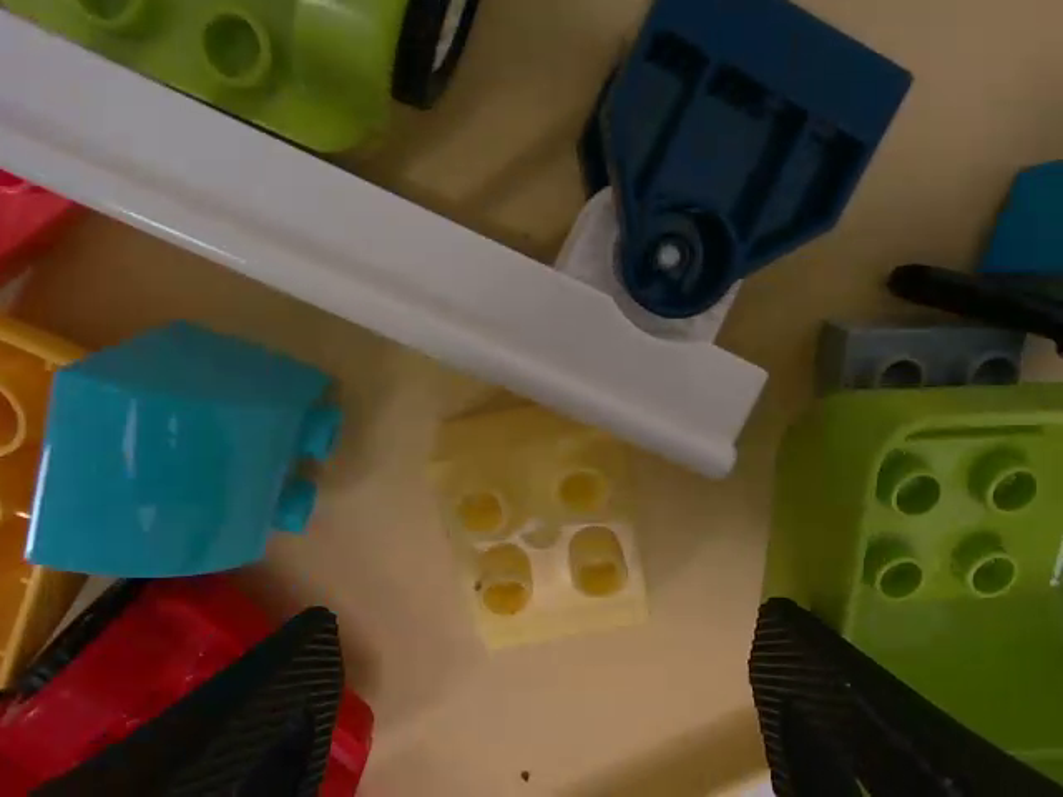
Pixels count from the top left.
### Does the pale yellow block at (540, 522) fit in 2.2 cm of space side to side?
no

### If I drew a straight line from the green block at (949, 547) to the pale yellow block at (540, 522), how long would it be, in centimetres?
About 6.3 cm, straight-line.

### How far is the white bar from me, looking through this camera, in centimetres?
I'd say 7.8 cm.

